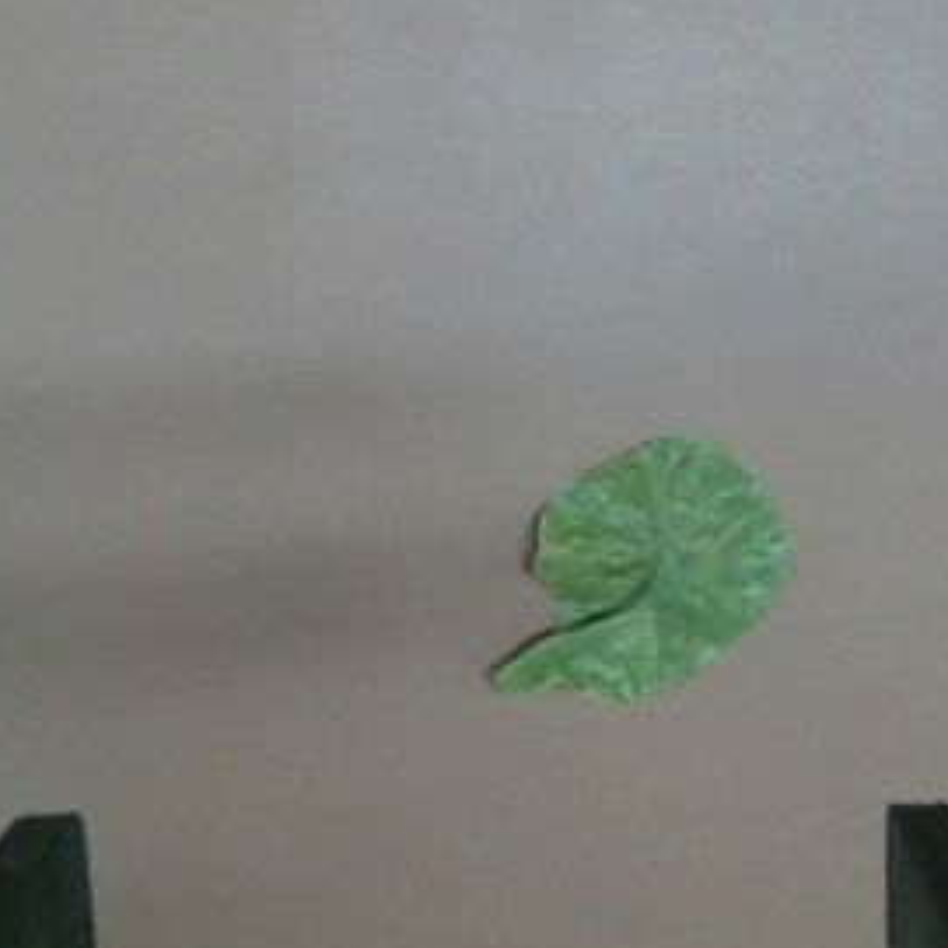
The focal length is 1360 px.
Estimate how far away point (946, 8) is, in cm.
59.9
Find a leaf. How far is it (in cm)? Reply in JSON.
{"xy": [662, 554], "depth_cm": 61.2}
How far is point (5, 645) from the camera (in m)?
0.601
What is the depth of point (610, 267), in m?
0.601
